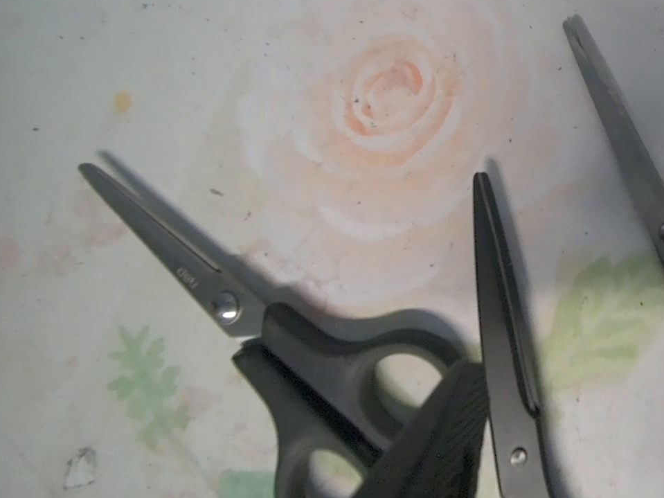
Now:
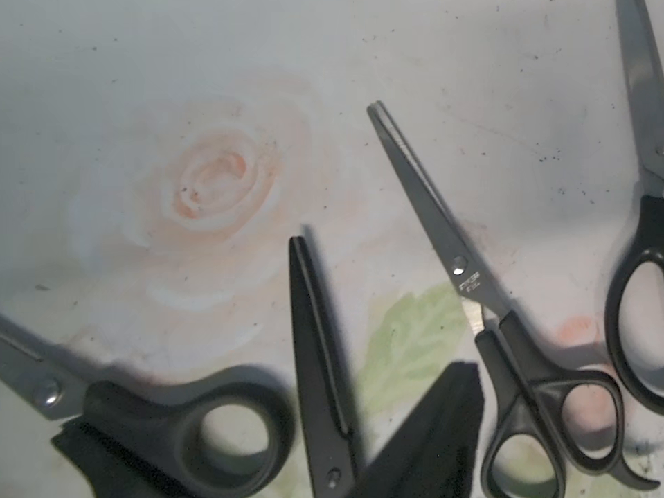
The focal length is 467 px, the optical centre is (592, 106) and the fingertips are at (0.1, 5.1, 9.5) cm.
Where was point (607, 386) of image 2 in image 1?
out of view
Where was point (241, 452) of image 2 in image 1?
[414, 403]
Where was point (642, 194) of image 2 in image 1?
out of view
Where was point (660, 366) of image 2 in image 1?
out of view
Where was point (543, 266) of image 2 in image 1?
out of view
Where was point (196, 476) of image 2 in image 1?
[373, 424]
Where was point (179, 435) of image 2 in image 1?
[356, 376]
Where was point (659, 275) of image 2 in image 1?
out of view
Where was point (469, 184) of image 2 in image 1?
out of view
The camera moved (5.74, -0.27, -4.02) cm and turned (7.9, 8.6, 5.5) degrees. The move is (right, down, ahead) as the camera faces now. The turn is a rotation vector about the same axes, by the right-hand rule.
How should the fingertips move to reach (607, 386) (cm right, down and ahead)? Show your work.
Same point in image 1: out of view, so can't triangulate
Estimated depth ≈ 16.9 cm
Right of the camera ≈ 0.5 cm
Down from the camera ≈ 9.4 cm
From the fingertips = (right, down, depth) − fingertips = (0.5, 9.4, 16.9) − (0.1, 5.1, 9.5) = (0.4, 4.3, 7.4) cm
Between the fingers? no
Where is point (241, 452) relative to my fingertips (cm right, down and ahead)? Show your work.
Same point in image 1: (414, 403)
Lens distortion: small
Corrected for the turn = (414, 403) rotated by (-7.9, -8.6, -5.5) degrees = (341, 554)
Disparity in y = 554 − 452 = 102 px
Pixels from centre = 554 − 106 = 448 px
Depth = (focal length × move down − pixels from centre × move ahead) / disparity = (467 × (-0.27) − 448 × (-4.02)) / 102 = (-126.09 − (-1800.96)) / 102 = 1674.87 / 102 = 16.4 cm
Right of the camera ≈ -12.4 cm
Down from the camera ≈ 11.4 cm
From the fingertips = (right, down, depth) − fingertips = (-12.4, 11.4, 16.4) − (0.1, 5.1, 9.5) = (-12.5, 6.3, 6.9) cm
Between the fingers? no
